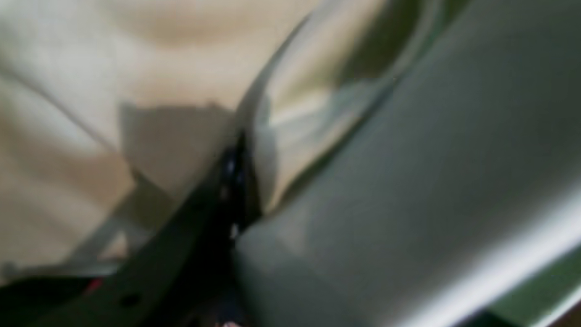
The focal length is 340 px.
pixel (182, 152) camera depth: 5.3 inches.
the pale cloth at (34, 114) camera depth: 5.0 inches.
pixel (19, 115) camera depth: 5.0 inches.
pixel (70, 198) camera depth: 5.5 inches.
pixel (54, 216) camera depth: 5.5 inches.
